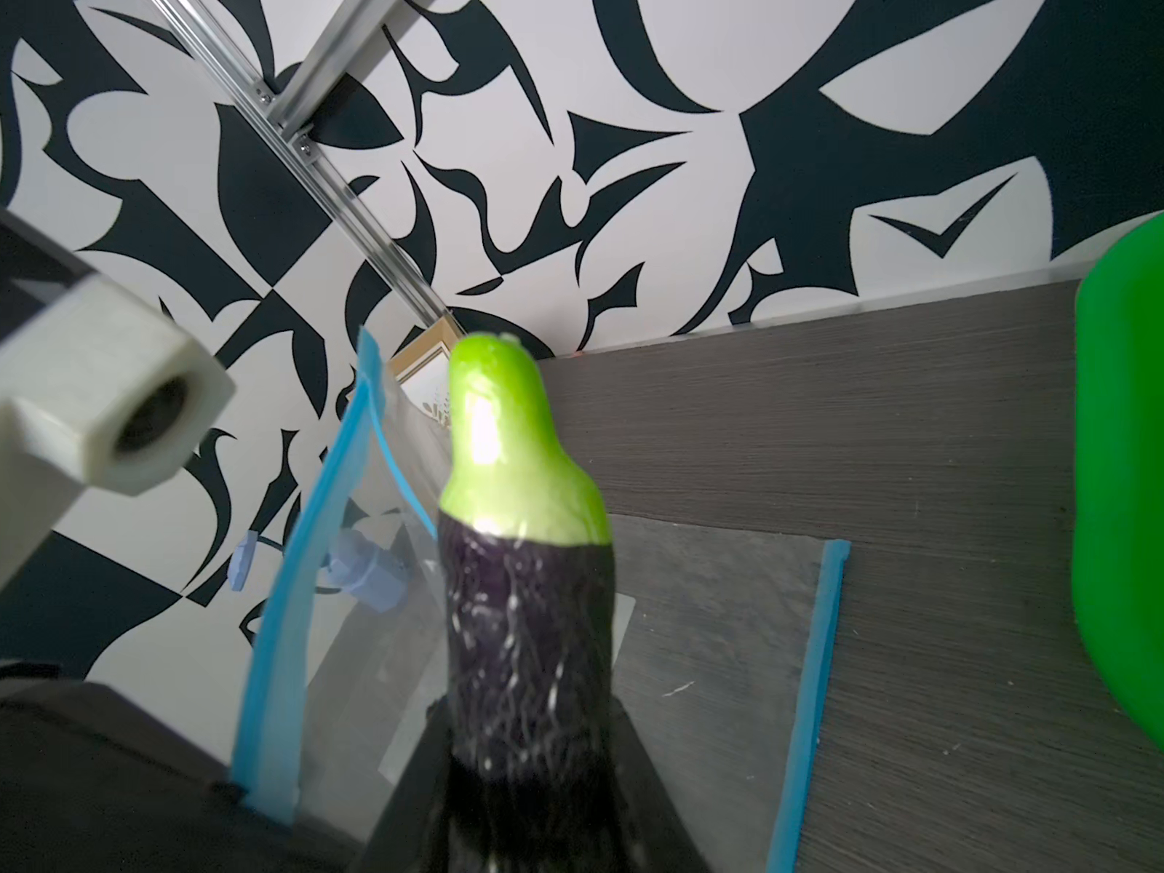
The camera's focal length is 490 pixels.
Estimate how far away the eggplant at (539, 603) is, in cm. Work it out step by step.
Physical span ≈ 2.4 cm
Edges: (447, 606), (613, 601)
Span in pixels = √((613 − 447)² + (606 − 601)²) = 166 px
Depth = focal length × physical span / span in pixels = 490 × 2.4 / 166 = 7.1 cm
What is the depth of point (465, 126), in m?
0.511
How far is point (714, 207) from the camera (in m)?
0.451
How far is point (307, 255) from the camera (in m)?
0.642
